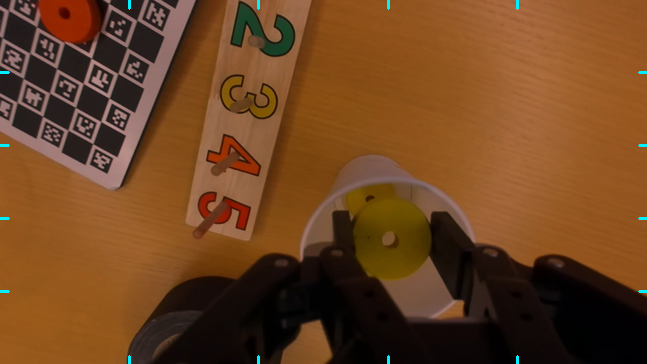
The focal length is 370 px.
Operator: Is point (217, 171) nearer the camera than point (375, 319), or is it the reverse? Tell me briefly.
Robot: Of point (217, 171) and point (375, 319), the shallower in depth is point (375, 319).
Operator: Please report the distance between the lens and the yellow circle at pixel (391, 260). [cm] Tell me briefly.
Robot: The depth of the yellow circle at pixel (391, 260) is 17.2cm.
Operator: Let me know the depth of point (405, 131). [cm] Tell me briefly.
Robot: Point (405, 131) is at a depth of 28.1cm.
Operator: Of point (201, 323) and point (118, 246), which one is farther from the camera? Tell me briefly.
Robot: Of point (118, 246) and point (201, 323), the one sitting further away is point (118, 246).
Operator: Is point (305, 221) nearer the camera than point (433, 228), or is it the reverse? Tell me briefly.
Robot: Between point (305, 221) and point (433, 228), the one more in the foreground is point (433, 228).
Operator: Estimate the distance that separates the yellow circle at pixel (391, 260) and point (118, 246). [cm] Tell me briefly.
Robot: distance from the yellow circle at pixel (391, 260) to point (118, 246) is roughly 25.7cm
